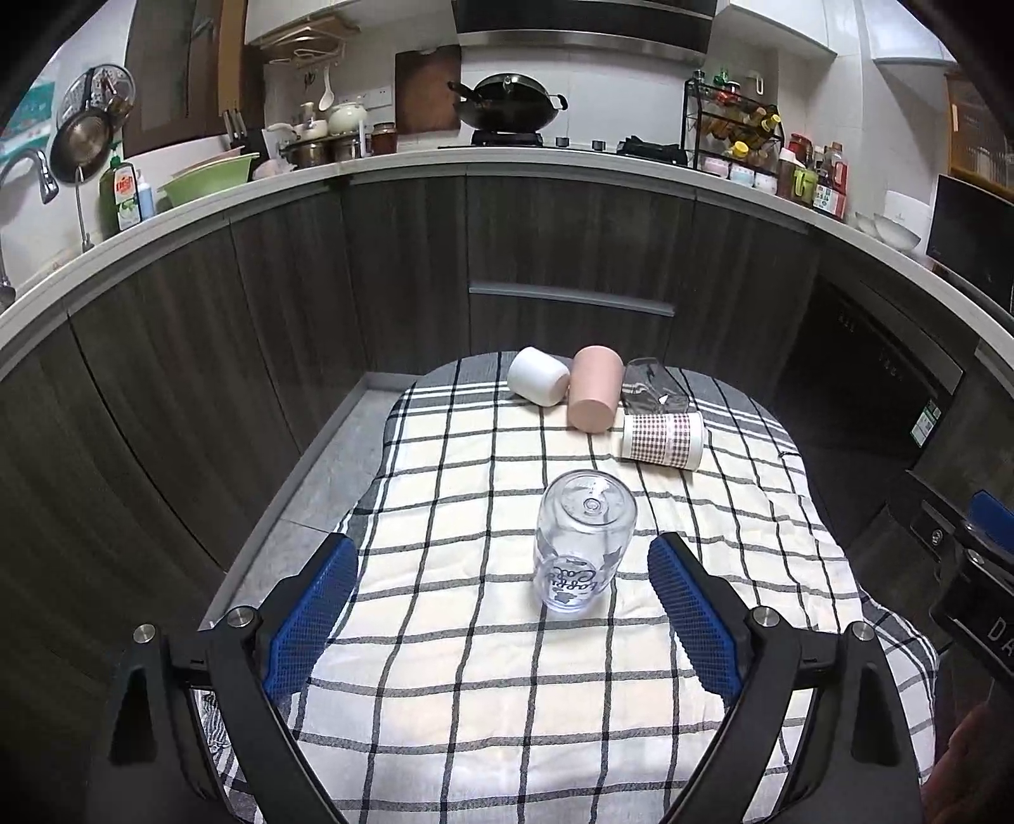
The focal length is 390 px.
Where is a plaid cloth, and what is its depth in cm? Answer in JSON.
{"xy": [449, 699], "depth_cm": 24.7}
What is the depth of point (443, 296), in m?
1.088
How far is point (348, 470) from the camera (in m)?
1.092
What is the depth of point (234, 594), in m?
0.728
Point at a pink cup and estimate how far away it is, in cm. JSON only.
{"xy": [596, 373], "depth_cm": 48.4}
